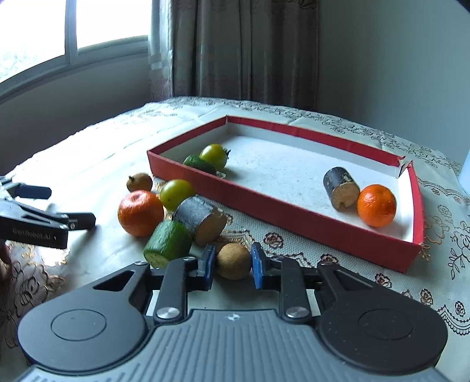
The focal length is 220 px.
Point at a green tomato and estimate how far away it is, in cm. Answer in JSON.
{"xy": [214, 154], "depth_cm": 26.2}
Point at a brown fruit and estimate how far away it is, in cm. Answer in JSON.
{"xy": [141, 181], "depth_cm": 23.2}
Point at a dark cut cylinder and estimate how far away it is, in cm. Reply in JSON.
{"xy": [343, 191], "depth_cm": 20.3}
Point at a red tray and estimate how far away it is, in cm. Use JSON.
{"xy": [273, 158], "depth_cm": 30.7}
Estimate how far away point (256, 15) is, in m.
0.72
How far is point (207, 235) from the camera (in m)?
0.17
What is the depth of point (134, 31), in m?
0.70
